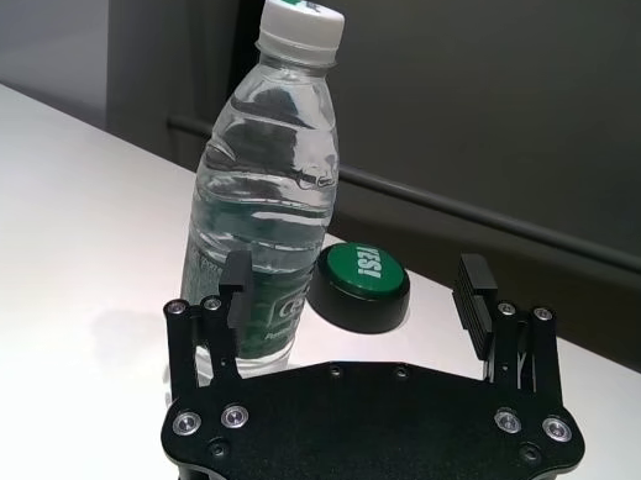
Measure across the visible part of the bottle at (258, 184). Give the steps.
Actual size ~ 5.8 cm
Opposite edges: (197, 169), (334, 203)
Apparent size = sqrt((334 - 197)**2 + (203 - 169)**2) = 141 px
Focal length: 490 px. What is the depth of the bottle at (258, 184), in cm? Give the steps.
Depth = focal length * actual size / apparent size = 490 * 5.8 / 141 = 20.2 cm
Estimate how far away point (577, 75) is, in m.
0.784
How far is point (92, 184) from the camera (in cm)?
47.2
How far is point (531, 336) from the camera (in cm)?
14.0
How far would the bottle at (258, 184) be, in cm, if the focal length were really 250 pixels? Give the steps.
Depth = focal length * actual size / apparent size = 250 * 5.8 / 141 = 10.3 cm
